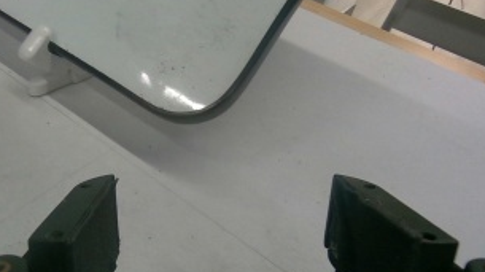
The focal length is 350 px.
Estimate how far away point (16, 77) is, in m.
0.218
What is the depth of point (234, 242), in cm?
16.1
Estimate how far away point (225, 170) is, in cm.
19.1
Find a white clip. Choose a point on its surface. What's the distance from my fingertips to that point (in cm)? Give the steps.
Where the fingertips would meet: pixel (219, 199), depth ≈ 11.2 cm
White clip: pixel (64, 73), depth ≈ 21.1 cm
Forward = object depth − fingertip depth = 21.1 − 11.2 = 9.9 cm
Right of the fingertips ≈ -8.7 cm
Down from the fingertips ≈ -7.1 cm
Total distance = √(forward² + right² + down²) = √(9.9² + (-8.7)² + (-7.1)²) = 15.0 cm
